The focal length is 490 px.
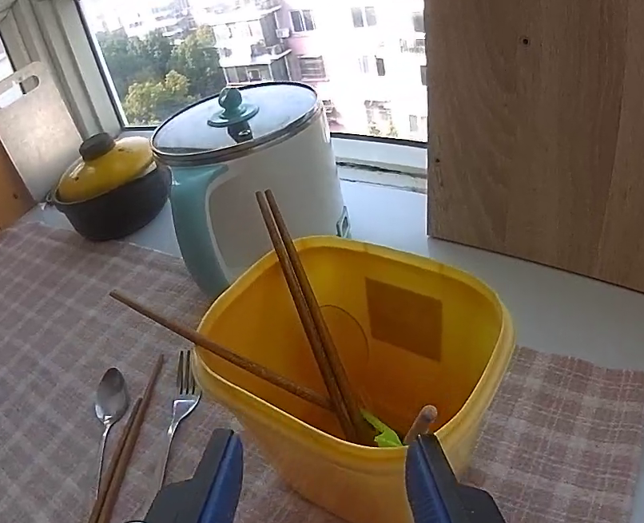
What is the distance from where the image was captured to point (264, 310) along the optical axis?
0.28m

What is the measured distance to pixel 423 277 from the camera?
0.26m

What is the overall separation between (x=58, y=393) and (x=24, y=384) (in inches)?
2.28

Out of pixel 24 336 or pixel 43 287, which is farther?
pixel 43 287

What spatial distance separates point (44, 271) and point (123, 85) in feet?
1.35

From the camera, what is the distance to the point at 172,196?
38.7cm

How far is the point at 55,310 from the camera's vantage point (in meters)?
0.52

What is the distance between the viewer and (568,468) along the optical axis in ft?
0.92

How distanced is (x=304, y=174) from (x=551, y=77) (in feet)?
0.76

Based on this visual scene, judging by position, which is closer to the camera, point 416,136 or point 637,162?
point 637,162

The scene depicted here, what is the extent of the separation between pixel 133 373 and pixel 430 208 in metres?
0.33

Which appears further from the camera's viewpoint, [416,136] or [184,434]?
[416,136]

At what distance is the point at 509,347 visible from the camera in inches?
8.11

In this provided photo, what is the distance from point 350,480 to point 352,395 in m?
0.07

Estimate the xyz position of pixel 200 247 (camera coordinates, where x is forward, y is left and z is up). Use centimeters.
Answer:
(39.5, 10.0, 1.2)

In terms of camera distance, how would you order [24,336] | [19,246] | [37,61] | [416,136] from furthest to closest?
[37,61] > [19,246] > [416,136] > [24,336]

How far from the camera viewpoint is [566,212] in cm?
40.1

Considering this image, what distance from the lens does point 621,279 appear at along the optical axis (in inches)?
15.59

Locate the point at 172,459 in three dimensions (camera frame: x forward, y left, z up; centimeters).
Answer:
(34.3, 11.6, -15.0)

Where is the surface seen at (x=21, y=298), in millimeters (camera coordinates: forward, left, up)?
(556, 392, -39)

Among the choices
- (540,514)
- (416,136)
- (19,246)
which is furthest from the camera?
(19,246)

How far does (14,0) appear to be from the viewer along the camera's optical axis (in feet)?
2.16

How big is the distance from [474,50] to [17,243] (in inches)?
27.34
